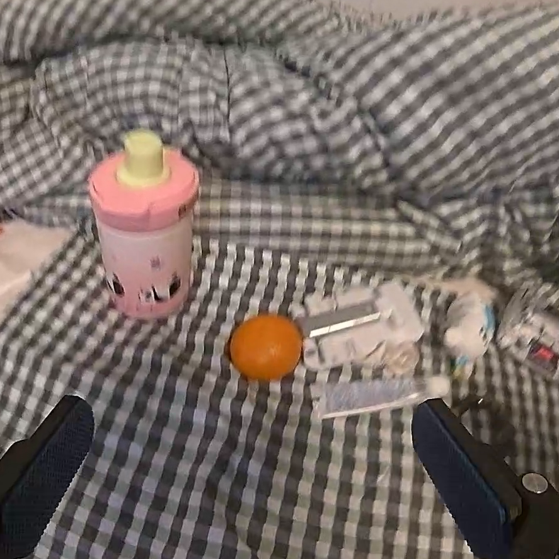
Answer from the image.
Would a block dropped immediately to the image-left of the pink bottle at pixel [142, 189] crowd the space between the pink bottle at pixel [142, 189] and the orange at pixel [265, 348]?
No
If the arm adds an item to the right end of the row formed by the pink bottle at pixel [142, 189] and the orange at pixel [265, 348], which one does it go next to, the orange at pixel [265, 348] or the pink bottle at pixel [142, 189]?
The orange
A curtain is lowered over the photo from its top edge. Which of the orange at pixel [265, 348] or the pink bottle at pixel [142, 189] gets covered first?
The pink bottle
